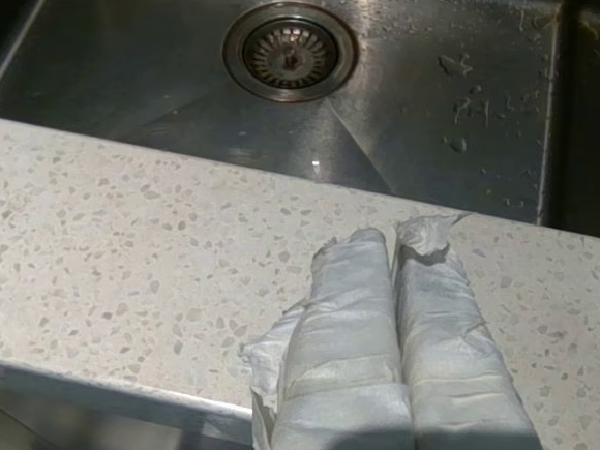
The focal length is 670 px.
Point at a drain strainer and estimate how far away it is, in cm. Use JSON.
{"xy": [291, 52], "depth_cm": 57.8}
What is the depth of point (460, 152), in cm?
54.4
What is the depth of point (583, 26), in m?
0.560
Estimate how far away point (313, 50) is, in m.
0.580
